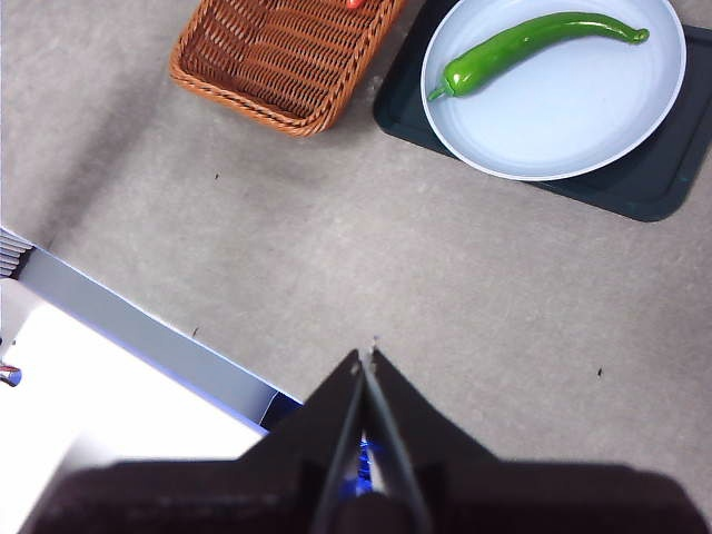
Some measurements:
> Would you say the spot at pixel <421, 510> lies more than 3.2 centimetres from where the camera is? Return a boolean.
true
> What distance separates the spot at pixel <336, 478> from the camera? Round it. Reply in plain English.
I'd say 9 centimetres.
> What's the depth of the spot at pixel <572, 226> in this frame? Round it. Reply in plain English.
I'd say 39 centimetres.
